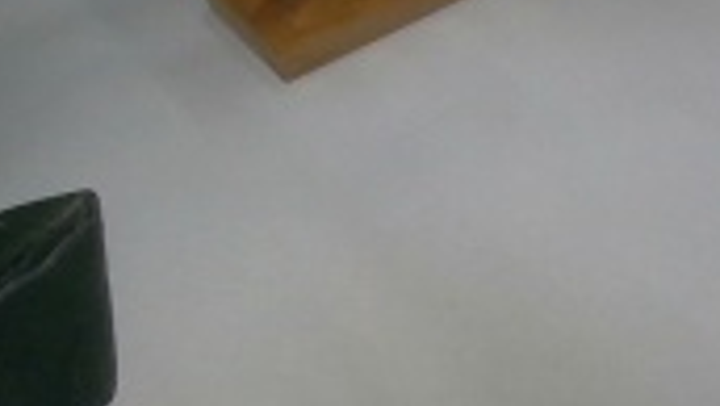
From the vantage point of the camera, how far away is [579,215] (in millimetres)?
284

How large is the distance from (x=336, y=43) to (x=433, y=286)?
12.1cm

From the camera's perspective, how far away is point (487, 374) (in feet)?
0.818

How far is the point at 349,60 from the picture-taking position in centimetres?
35.4

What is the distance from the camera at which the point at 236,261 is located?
0.955 ft

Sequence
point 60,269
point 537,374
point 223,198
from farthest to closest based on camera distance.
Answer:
point 223,198
point 537,374
point 60,269

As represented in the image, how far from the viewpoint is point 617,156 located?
0.982 feet

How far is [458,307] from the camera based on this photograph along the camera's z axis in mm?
267

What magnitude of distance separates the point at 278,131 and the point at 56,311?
254mm

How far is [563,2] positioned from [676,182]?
0.109m

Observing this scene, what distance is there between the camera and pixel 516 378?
0.809ft

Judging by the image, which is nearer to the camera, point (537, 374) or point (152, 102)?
point (537, 374)

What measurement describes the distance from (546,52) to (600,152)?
0.194 ft

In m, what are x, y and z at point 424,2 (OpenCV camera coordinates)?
(0.027, -0.081, 0.362)

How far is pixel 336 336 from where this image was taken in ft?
0.872

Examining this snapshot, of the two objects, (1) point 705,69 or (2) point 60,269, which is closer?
(2) point 60,269

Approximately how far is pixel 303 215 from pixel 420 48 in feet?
0.306

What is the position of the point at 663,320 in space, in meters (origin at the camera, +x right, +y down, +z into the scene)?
(0.087, 0.033, 0.253)

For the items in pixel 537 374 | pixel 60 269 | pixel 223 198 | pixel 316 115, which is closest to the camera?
pixel 60 269

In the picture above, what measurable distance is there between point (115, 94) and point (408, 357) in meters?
0.171

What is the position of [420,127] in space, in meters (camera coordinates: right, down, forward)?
(0.022, -0.027, 0.322)

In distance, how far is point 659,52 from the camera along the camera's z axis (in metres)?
0.334
